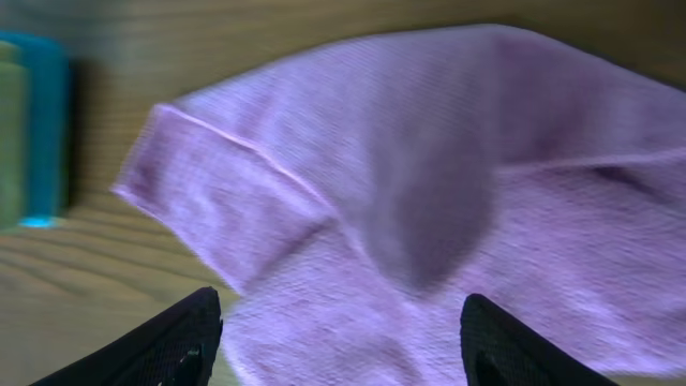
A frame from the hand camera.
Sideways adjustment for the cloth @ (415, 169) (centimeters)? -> 4.0 centimeters to the right
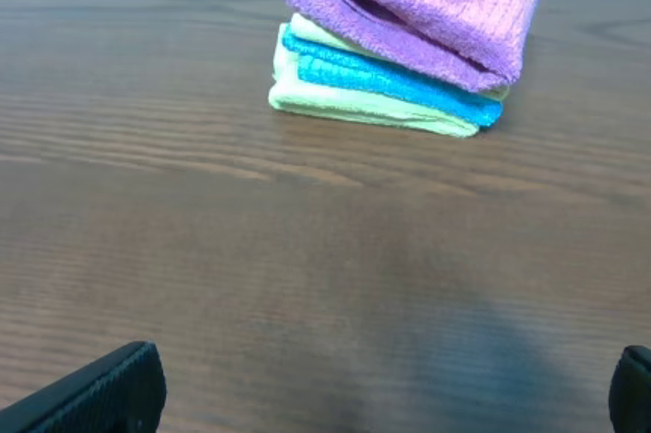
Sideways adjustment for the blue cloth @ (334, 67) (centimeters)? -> 3.3 centimeters to the left
